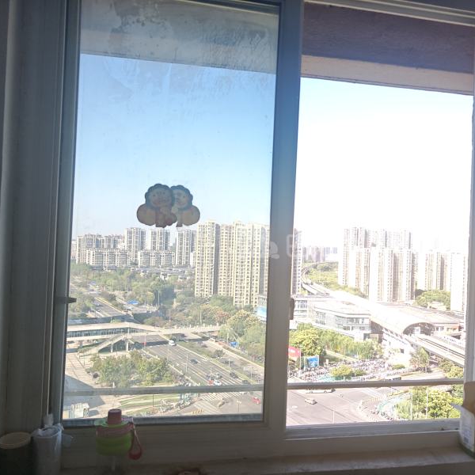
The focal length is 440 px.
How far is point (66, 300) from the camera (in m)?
1.288
